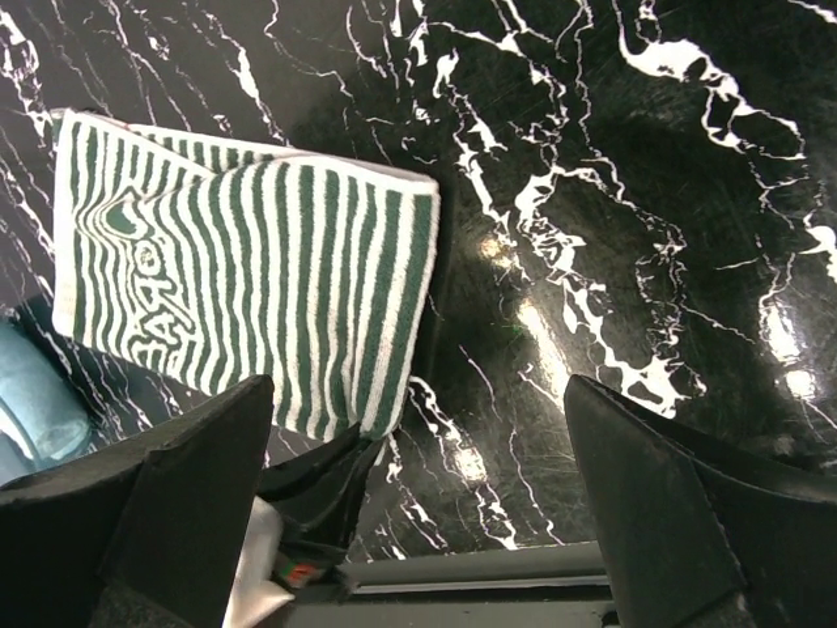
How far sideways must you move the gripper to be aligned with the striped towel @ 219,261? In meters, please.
Left by 0.142 m

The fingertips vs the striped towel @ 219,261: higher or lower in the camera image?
Lower

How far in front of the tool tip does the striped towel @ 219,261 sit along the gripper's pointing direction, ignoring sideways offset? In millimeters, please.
About 183 mm

